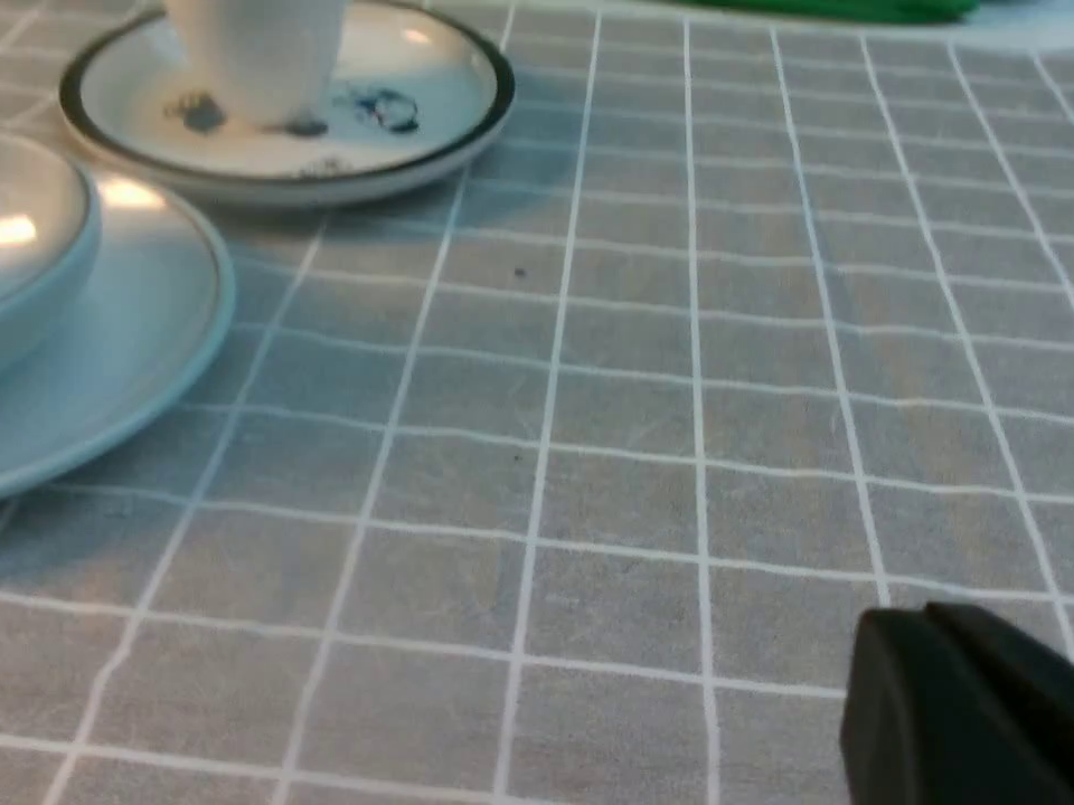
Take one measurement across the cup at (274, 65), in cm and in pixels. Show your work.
True size ≈ 6.0 cm
Opposite edges: (191, 65), (335, 65)
Size in the image = 335 - 191 = 144 px
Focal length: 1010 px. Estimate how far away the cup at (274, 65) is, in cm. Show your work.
Depth = focal length * true size / size in the image = 1010 * 6.0 / 144 = 42.1 cm
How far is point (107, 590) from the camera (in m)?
0.26
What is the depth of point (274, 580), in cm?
26.4
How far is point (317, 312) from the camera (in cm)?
34.5
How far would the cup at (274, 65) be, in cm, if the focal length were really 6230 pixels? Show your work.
Depth = focal length * true size / size in the image = 6230 * 6.0 / 144 = 259.6 cm
